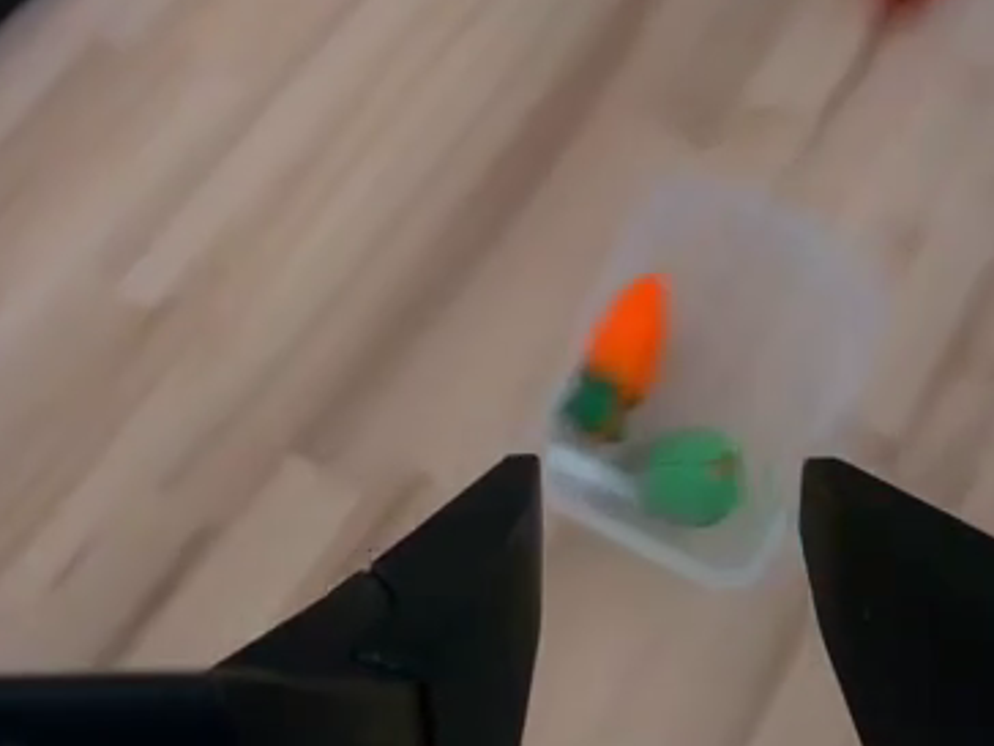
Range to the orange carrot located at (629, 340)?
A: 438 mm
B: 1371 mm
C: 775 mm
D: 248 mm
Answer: A
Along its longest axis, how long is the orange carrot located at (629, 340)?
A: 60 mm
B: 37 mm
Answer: A
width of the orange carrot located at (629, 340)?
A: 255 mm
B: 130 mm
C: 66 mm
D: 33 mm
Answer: D
